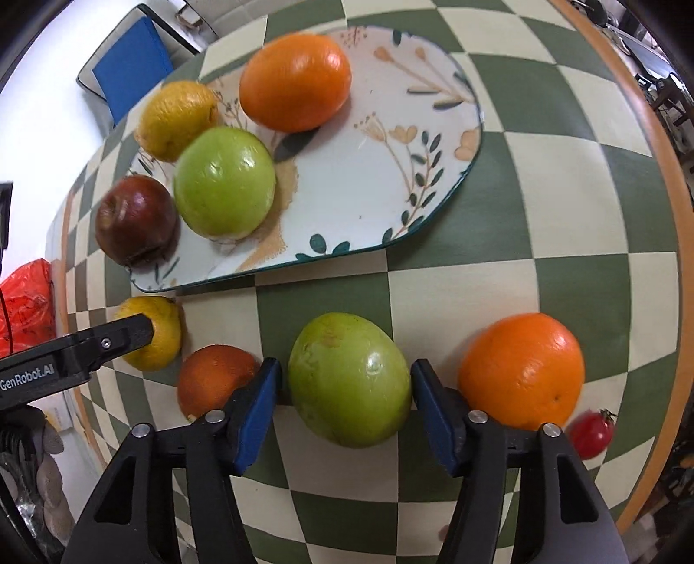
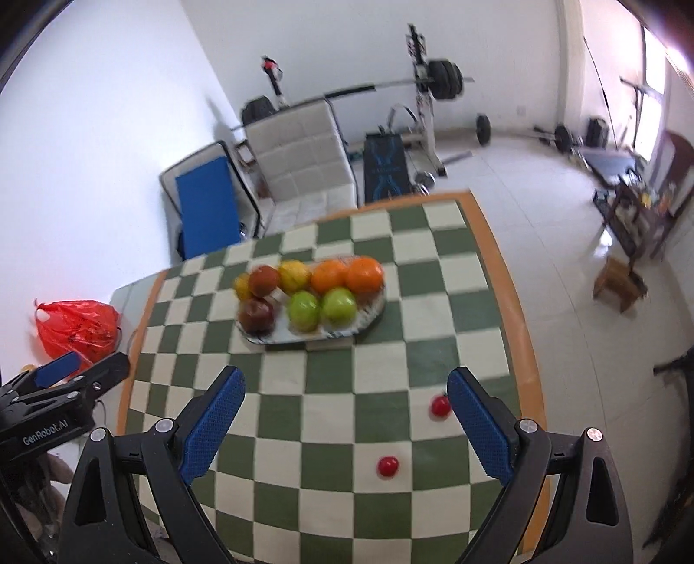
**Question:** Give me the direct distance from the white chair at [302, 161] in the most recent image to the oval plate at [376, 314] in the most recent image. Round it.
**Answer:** I'd say 94 cm.

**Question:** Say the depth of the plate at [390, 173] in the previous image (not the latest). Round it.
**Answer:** I'd estimate 12 cm.

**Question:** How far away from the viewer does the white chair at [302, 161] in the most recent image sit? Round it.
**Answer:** Roughly 107 cm.

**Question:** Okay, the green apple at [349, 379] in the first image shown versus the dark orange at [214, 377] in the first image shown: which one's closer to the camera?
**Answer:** The green apple is in front.

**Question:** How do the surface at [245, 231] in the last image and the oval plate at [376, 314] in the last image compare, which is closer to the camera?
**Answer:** That's the oval plate at [376, 314] in the last image.

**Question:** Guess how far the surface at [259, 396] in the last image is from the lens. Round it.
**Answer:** Somewhere near 41 cm.

